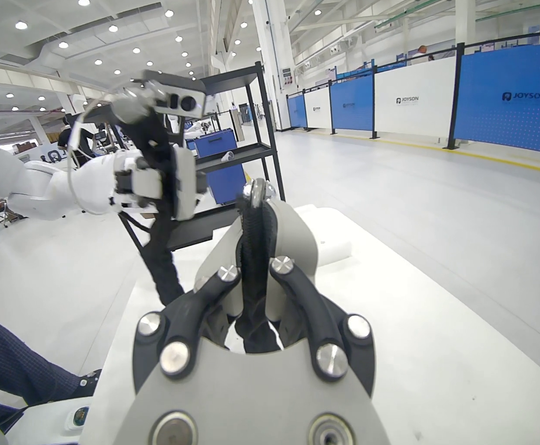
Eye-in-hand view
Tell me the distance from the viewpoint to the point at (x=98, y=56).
14.1 ft
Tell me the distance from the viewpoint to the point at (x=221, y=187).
6.9 ft
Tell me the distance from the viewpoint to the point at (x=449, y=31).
10.2 ft
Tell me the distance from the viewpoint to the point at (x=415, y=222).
4.8 ft
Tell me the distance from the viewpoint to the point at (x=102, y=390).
1.0 ft
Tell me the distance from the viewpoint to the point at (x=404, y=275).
1.3 ft
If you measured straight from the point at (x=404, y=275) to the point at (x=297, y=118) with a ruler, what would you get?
17.5 ft
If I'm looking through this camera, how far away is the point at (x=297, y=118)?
16.5 ft
